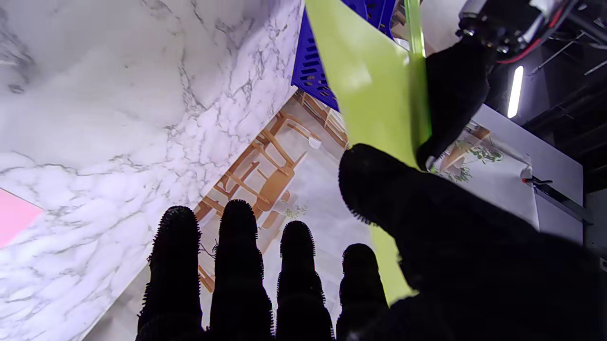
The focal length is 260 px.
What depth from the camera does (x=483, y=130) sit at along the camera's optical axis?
1.258 m

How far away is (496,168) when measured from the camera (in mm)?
1156

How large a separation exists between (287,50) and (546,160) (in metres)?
2.515

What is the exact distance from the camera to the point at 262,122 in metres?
0.628

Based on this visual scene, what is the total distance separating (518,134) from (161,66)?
2695 millimetres

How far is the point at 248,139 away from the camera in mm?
613

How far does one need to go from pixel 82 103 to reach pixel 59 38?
0.161 feet

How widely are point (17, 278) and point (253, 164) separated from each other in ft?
1.897

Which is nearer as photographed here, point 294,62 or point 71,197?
point 71,197

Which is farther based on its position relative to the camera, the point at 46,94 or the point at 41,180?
the point at 41,180

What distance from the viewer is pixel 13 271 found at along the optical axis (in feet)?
0.689

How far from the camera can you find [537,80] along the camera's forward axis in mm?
3502

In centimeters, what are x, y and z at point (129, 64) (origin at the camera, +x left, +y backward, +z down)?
(13.1, -20.2, -8.6)

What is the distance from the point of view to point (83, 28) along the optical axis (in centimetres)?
15.6

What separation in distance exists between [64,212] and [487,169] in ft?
4.581

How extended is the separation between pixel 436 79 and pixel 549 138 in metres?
3.689

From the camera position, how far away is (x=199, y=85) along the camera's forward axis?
30.3 centimetres

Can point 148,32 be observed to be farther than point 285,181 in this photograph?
No

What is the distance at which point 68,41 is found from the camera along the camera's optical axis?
0.153 meters

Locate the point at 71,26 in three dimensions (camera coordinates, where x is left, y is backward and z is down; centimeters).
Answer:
(13.3, -15.0, -8.7)

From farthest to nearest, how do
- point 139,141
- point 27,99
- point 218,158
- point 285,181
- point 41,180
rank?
point 285,181 → point 218,158 → point 139,141 → point 41,180 → point 27,99

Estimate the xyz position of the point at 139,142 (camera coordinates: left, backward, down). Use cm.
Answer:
(16.2, -26.5, -3.2)

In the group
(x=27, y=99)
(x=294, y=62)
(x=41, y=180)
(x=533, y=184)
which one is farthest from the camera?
(x=533, y=184)
